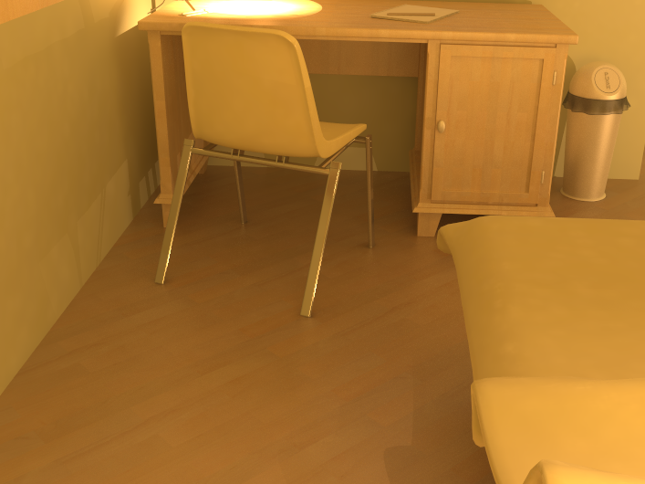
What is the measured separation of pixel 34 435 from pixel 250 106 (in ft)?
3.35

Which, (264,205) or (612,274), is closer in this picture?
(612,274)

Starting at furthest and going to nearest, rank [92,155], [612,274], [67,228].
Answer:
[92,155] > [67,228] > [612,274]

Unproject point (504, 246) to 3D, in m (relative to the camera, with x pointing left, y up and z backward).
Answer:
(-0.40, -0.01, -1.76)

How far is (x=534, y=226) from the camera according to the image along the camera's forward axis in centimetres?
185

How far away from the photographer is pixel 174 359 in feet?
6.99

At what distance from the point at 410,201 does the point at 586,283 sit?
5.23 feet

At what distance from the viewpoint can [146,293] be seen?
2.46 metres

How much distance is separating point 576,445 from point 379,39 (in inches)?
68.3

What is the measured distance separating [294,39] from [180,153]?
95 cm

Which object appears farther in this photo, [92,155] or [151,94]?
[151,94]

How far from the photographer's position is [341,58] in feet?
10.6

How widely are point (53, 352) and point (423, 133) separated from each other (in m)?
1.34

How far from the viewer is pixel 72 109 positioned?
2371 mm

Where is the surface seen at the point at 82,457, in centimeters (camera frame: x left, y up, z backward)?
(51, -46, -178)

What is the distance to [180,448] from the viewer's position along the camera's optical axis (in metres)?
1.80

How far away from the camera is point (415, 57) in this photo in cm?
319

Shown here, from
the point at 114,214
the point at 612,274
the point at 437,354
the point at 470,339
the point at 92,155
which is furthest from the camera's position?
the point at 114,214

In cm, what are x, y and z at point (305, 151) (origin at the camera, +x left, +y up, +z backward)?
(5, 26, -232)

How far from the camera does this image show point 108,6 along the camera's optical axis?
8.64ft

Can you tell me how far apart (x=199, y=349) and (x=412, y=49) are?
161 centimetres

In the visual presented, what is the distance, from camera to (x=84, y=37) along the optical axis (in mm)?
2441
